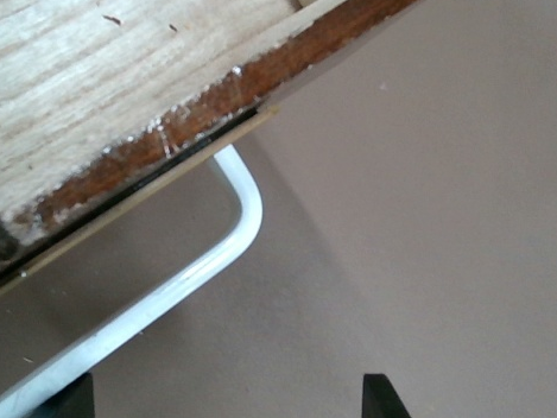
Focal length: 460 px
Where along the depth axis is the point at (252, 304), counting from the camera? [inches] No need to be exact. 11
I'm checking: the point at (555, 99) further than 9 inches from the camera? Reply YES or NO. YES
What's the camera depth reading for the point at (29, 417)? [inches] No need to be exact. 5
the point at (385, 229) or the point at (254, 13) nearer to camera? point at (254, 13)
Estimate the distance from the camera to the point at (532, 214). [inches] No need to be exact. 15
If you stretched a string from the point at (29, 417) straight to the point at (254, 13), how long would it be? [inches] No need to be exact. 6
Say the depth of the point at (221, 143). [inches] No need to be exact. 5
